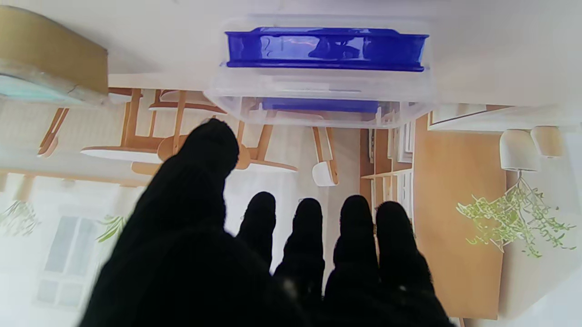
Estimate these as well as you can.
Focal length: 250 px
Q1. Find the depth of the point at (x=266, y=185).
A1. 48.1 centimeters

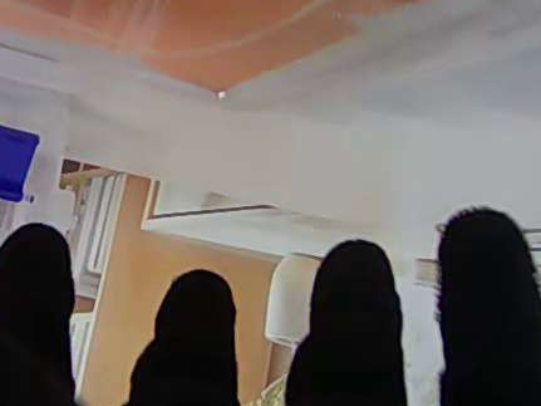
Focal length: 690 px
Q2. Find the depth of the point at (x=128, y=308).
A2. 60.7 centimeters

